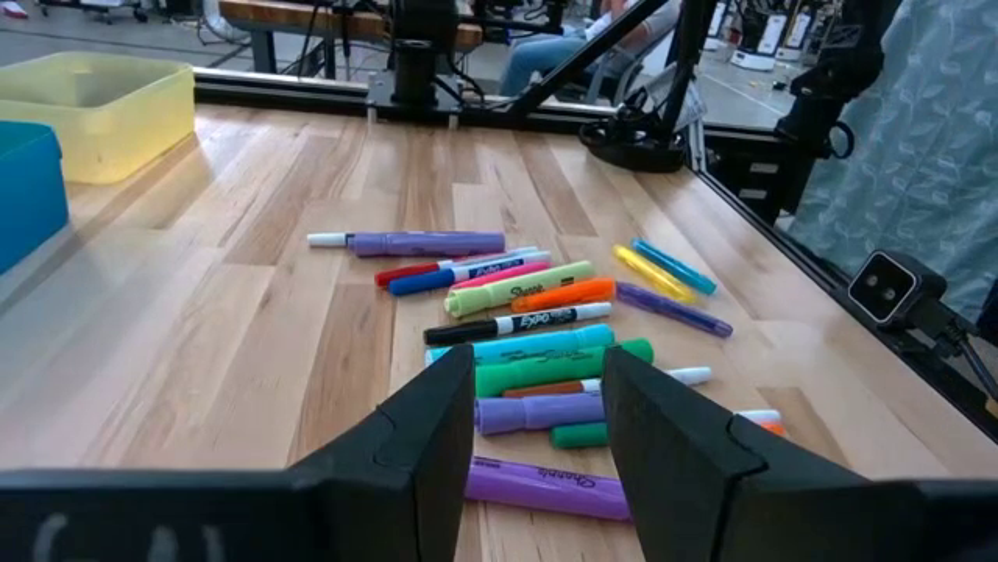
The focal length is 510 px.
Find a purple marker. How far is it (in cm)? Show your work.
Pixel: (368, 244)
Opposite edges: (312, 245), (504, 242)
Size in pixels = √((504 − 312)² + (245 − 242)²) = 192 px
True size ≈ 15.5 cm
Distance = focal length × true size ÷ size in pixels = 510 × 15.5 ÷ 192 = 41.2 cm
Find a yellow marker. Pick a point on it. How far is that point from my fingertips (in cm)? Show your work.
Where the fingertips would meet: pixel (549, 374), depth ≈ 11.0 cm
Yellow marker: pixel (663, 281), depth ≈ 40.6 cm
Ahead = object depth − fingertip depth = 40.6 − 11.0 = 29.6 cm
Right of the fingertips ≈ 11.9 cm
Down from the fingertips ≈ -2.3 cm
Total distance = √(ahead² + right² + down²) = √(29.6² + 11.9² + (-2.3)²) = 32.0 cm
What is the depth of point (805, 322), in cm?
39.6
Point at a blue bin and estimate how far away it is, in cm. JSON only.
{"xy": [33, 189], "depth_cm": 34.3}
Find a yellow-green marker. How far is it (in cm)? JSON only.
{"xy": [473, 298], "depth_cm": 34.9}
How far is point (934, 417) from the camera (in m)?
0.318
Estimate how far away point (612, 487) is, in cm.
23.2
